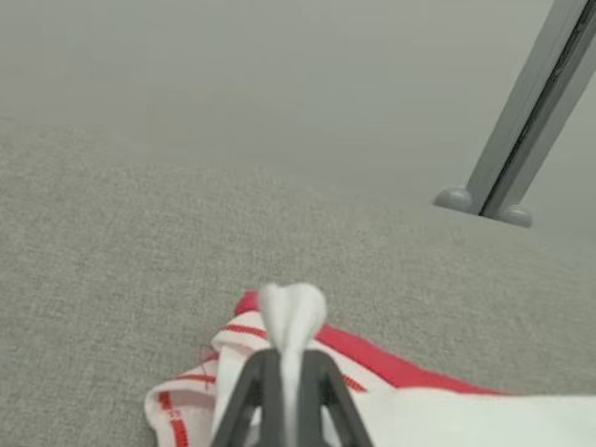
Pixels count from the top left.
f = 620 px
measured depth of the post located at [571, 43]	624 mm.
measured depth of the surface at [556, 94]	643 mm.
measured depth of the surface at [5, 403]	160 mm.
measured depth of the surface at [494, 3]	598 mm.
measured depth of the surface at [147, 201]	271 mm.
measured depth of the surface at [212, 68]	639 mm.
